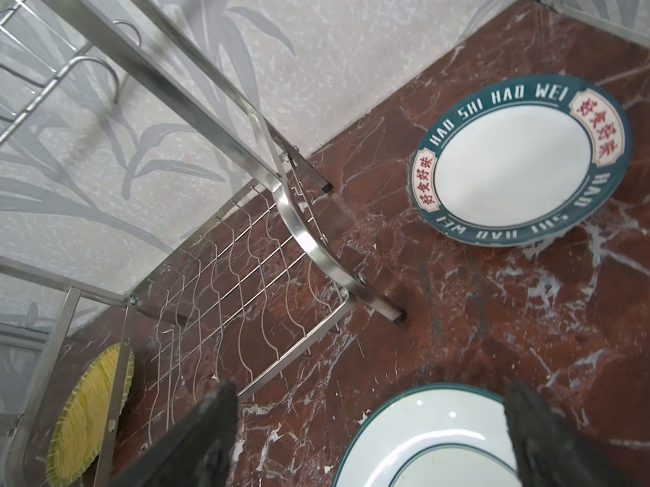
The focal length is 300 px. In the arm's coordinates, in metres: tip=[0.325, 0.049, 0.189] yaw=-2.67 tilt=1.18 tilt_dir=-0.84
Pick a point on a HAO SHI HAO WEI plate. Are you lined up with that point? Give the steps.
HAO SHI HAO WEI plate: at (522, 158)
Where the gripper would land, going straight down: (490, 430)
Gap right in the picture ≈ 0.085 m
Gap up in the picture ≈ 0.224 m
Picture right, in the arm's axes = (cos(yaw), sin(yaw)) = (cos(-2.67), sin(-2.67)) = (-0.891, -0.454)
Picture up, in the arm's axes = (-sin(yaw), cos(yaw)) = (0.454, -0.891)
Move = gap right × picture right + gap up × picture up = 0.085 × (-0.891, -0.454) + 0.224 × (0.454, -0.891) = (0.026, -0.238) m
New position = tip + move = (0.325, 0.049) + (0.026, -0.238) = (0.351, -0.189) m
Distance to move = √(0.026² + (-0.238)²) = 0.239 m
Lined up (within 0.02 m)? 0.239 ≥ 0.02, so no
